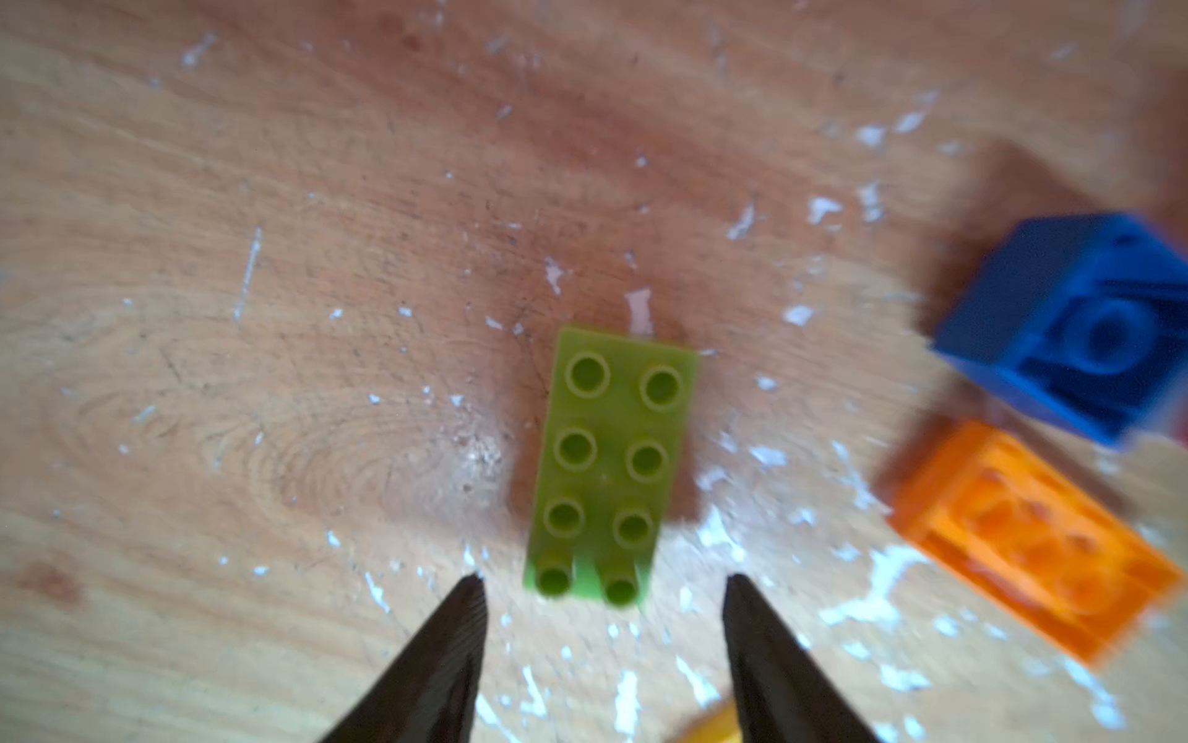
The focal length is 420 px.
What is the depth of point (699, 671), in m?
0.121
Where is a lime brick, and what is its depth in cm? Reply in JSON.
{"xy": [611, 464], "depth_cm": 9.2}
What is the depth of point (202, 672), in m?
0.121
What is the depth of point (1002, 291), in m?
0.085
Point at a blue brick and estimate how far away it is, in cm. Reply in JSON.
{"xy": [1080, 327], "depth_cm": 7.9}
